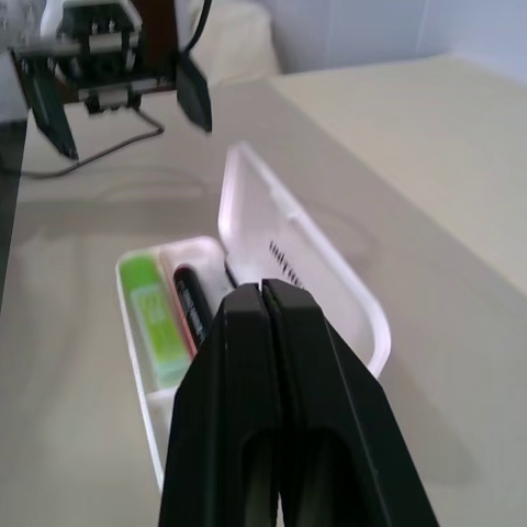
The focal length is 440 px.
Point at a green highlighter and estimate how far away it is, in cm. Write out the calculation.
Location: (169, 356)
Opposite edges: (139, 326), (171, 315)
Span in the image = sqrt((171 - 139)^2 + (326 - 315)^2) = 34 px
Physical span: about 2.3 cm
Depth = focal length * physical span / span in the image = 440 * 2.3 / 34 = 29.8 cm
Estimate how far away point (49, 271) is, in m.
0.358
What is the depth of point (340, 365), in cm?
6.6
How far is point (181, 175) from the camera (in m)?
0.473
